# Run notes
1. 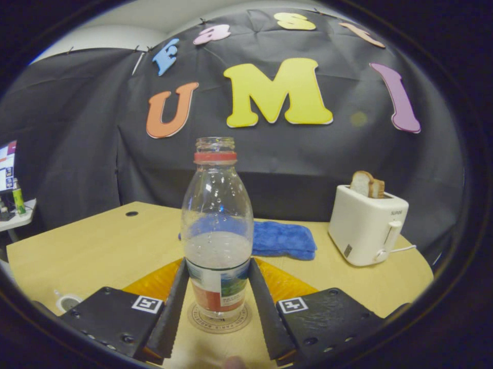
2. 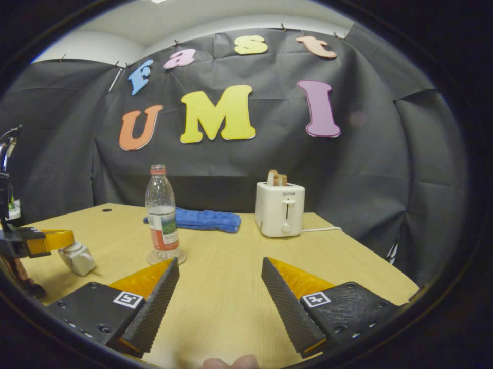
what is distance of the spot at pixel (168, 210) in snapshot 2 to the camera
about 31.0 cm
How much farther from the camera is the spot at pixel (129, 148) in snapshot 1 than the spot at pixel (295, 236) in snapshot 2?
27.1 cm
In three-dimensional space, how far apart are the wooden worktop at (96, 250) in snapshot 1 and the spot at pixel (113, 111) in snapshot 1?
about 101.7 cm
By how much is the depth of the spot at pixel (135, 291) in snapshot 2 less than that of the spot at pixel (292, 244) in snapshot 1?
30.8 cm
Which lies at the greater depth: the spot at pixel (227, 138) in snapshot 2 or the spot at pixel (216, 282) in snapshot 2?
the spot at pixel (227, 138) in snapshot 2
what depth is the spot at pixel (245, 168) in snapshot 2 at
about 67.9 cm
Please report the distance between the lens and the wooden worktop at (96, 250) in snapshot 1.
about 27.1 cm
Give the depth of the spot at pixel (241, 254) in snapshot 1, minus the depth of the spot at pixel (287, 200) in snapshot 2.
-33.8 cm
